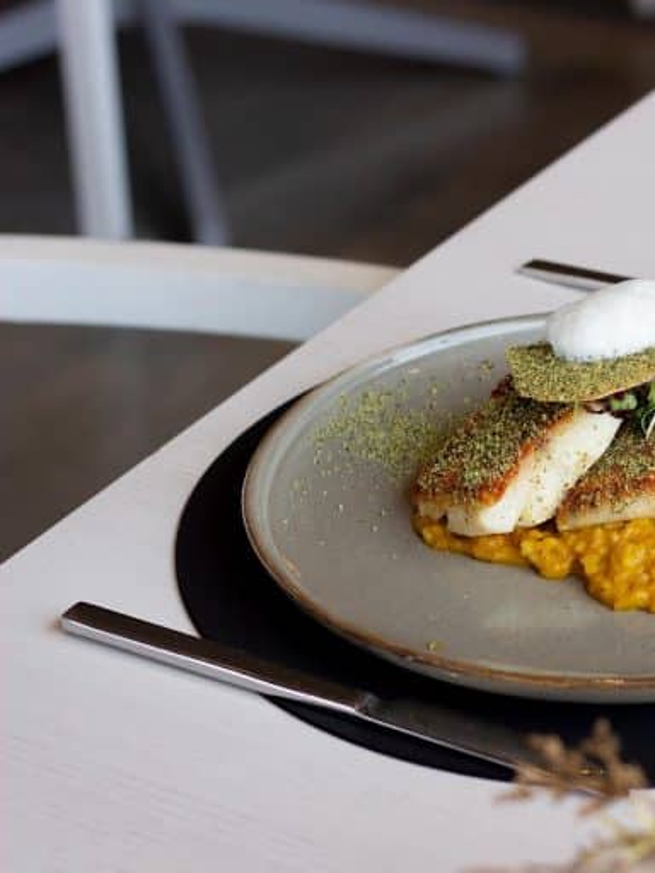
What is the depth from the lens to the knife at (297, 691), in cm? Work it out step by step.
Edges: (62, 612), (535, 757)
Physical span parallel to the image plane ≈ 15.2 cm
Span in pixels = sqrt((535 - 62)^2 + (757 - 612)^2) = 495 px
Focal length ≈ 3000 px
Depth = focal length * physical span / span in pixels = 3000 * 15.2 / 495 = 92.1 cm
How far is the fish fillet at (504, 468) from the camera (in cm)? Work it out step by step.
Edges: (415, 510), (620, 420)
Physical span parallel to the image plane ≈ 7.4 cm
Span in pixels = sqrt((620 - 415)^2 + (510 - 420)^2) = 224 px
Depth = focal length * physical span / span in pixels = 3000 * 7.4 / 224 = 99.1 cm
